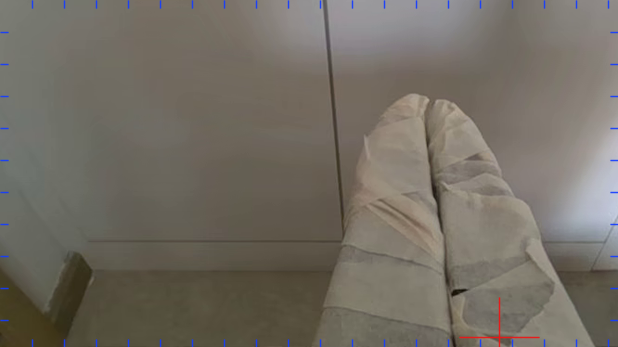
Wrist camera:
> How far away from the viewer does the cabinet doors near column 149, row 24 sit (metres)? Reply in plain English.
The depth at the cabinet doors near column 149, row 24 is 0.742 m.
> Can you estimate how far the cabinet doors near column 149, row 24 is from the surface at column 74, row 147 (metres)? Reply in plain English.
The distance from the surface at column 74, row 147 to the cabinet doors near column 149, row 24 is 0.262 m.
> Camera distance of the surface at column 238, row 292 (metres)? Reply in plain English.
Relative to the camera, the surface at column 238, row 292 sits at a depth of 1.172 m.
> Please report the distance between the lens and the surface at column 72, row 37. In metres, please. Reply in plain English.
The camera is separated from the surface at column 72, row 37 by 0.760 m.
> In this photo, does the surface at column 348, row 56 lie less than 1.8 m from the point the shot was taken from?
yep
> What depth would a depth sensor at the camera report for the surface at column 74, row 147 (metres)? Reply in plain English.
The depth of the surface at column 74, row 147 is 0.914 m.
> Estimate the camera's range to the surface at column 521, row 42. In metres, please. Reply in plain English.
In camera coordinates, the surface at column 521, row 42 has a depth of 0.735 m.
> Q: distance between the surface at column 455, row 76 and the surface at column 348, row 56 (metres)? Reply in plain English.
The 3D distance between the surface at column 455, row 76 and the surface at column 348, row 56 comes to 0.142 m.
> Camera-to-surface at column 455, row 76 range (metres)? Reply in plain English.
The distance from the camera to the surface at column 455, row 76 comes out to 0.786 m.
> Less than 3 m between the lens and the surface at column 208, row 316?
yep
